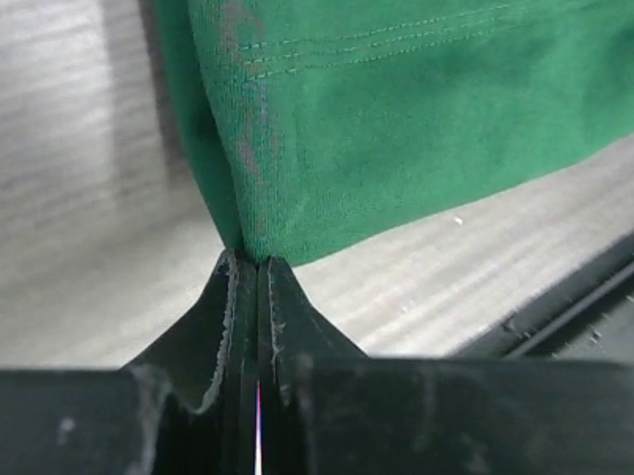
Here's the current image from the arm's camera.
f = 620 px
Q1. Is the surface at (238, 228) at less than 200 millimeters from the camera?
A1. yes

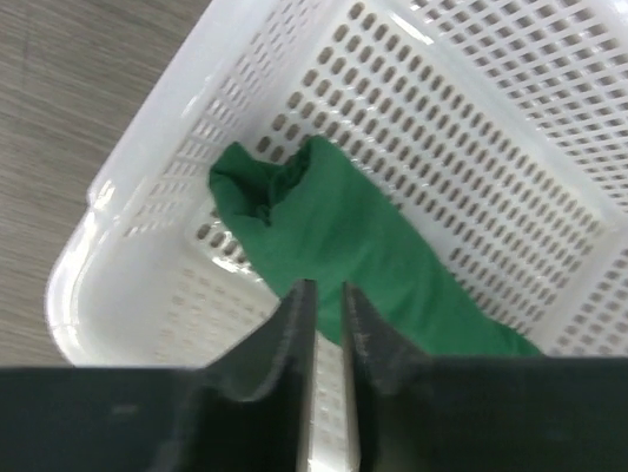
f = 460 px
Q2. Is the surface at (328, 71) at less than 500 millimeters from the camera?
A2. yes

